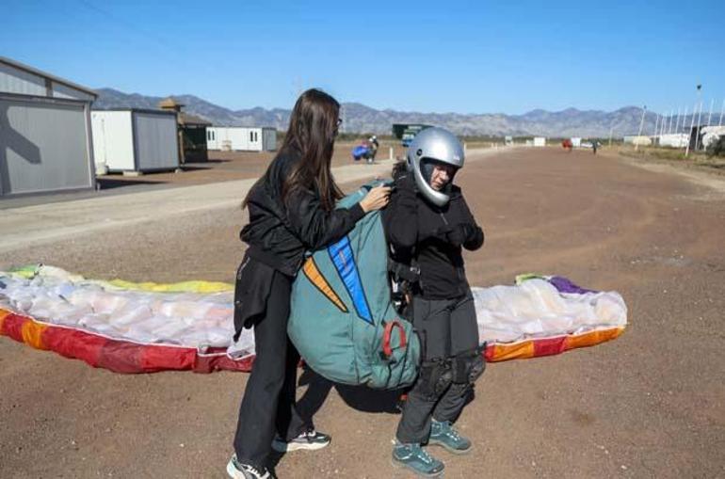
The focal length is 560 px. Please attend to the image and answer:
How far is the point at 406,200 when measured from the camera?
286cm

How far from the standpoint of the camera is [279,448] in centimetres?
332

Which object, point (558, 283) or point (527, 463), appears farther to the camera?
point (558, 283)

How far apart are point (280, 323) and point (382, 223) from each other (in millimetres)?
709

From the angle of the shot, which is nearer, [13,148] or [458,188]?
[458,188]

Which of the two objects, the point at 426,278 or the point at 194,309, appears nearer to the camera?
the point at 426,278

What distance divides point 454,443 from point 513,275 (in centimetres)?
452

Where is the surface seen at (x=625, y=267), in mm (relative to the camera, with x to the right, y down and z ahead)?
(3833, 411, 8180)

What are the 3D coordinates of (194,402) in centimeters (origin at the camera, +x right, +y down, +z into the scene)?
(-119, 115, 397)

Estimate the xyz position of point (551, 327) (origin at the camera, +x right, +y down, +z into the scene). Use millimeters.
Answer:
(1715, 795, 5102)

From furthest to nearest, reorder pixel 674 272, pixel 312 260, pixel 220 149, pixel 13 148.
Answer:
pixel 220 149 > pixel 13 148 > pixel 674 272 > pixel 312 260

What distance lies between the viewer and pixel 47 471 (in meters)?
3.15

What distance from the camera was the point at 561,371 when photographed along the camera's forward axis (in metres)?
4.56

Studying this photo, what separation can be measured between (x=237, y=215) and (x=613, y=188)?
15.0 m

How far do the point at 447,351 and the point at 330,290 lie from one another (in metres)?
0.78

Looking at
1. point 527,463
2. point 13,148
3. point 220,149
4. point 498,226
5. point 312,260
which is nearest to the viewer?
point 312,260

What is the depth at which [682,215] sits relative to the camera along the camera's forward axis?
1393 cm

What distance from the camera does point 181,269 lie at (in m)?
7.68

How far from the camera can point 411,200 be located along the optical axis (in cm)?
287

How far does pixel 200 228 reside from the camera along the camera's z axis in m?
11.2

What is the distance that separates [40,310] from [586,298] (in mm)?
5290

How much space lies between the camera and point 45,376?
430 cm

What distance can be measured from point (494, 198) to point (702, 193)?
8383 mm
